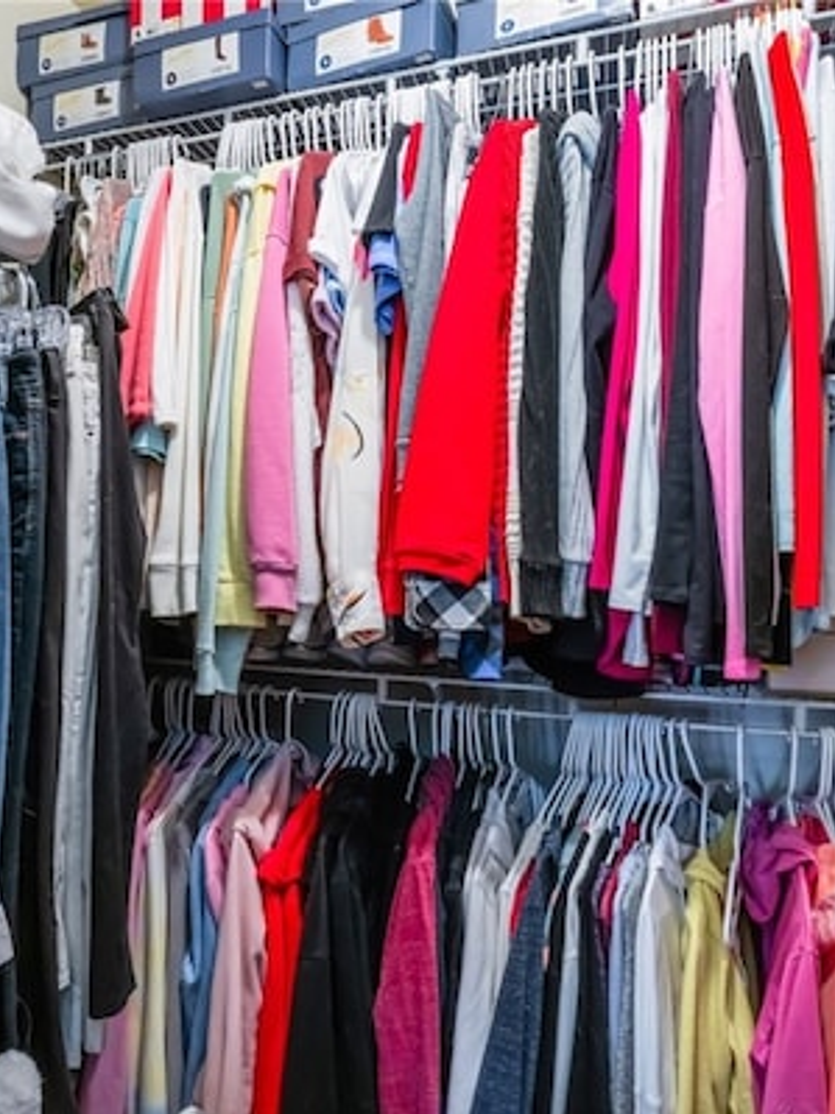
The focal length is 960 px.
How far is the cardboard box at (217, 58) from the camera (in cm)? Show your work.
Opposite edges: (130, 84), (284, 50)
Real size ≈ 25.2 cm
Size in the image = √((284 - 130)² + (84 - 50)²) = 158 px
Depth = focal length · real size / size in the image = 960 · 25.2 / 158 = 153.1 cm
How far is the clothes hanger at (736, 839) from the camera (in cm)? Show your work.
Opposite edges: (745, 730), (730, 948)
Real size ≈ 27.1 cm
Size in the image = √((745 - 730)² + (948 - 730)²) = 219 px
Depth = focal length · real size / size in the image = 960 · 27.1 / 219 = 118.8 cm
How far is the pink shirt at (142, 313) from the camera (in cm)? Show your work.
Opposite edges: (157, 174), (134, 430)
Real size ≈ 36.4 cm
Size in the image = √((157 - 134)² + (430 - 174)²) = 257 px
Depth = focal length · real size / size in the image = 960 · 36.4 / 257 = 136.0 cm
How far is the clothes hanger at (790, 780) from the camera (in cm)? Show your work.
Opposite edges: (794, 728), (787, 819)
Real size ≈ 13.3 cm
Size in the image = √((794 - 787)² + (819 - 728)²) = 91 px
Depth = focal length · real size / size in the image = 960 · 13.3 / 91 = 140.3 cm
